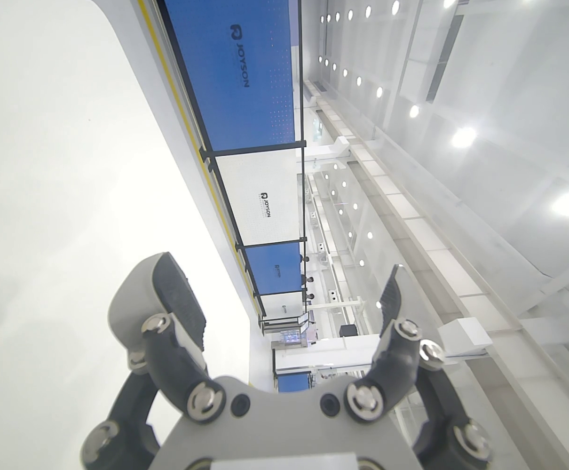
Operator: Quick one: depth of pixel (462, 112), in centimeters?
Robot: 351.5 cm.
Operator: Quick one: depth of pixel (123, 47), in centimeters?
Robot: 132.3 cm.
Operator: Quick one: depth of pixel (99, 87), in centimeters?
Robot: 27.7 cm.
Operator: Quick one: depth of pixel (145, 227), in centimeters?
Robot: 32.9 cm.
Operator: Quick one: depth of pixel (242, 340), in centimeters?
Robot: 80.3 cm.
Operator: Quick one: depth of pixel (367, 49), in centimeters?
Robot: 565.8 cm.
Operator: If I'm looking through this camera, how far away is pixel (144, 198), in centimeters?
Robot: 33.6 cm.
Operator: So how far is pixel (242, 340) from pixel (144, 198), in centimeters?
Robot: 66.7 cm.
